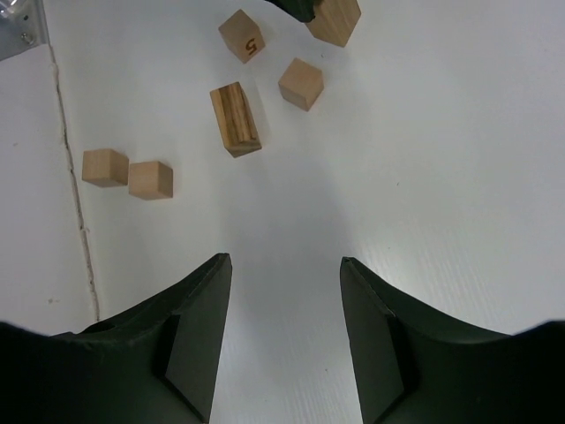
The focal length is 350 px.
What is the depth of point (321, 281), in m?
0.307
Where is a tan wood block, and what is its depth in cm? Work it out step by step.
Pixel: (240, 31)
Endpoints: (227, 21), (258, 52)
Span in the image = √((258 − 227)² + (52 − 21)²) = 44 px
True span ≈ 4.0 cm
Depth = focal length × true span / span in the image = 350 × 4.0 / 44 = 31.8 cm
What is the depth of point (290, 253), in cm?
31.5
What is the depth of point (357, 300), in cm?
11.6
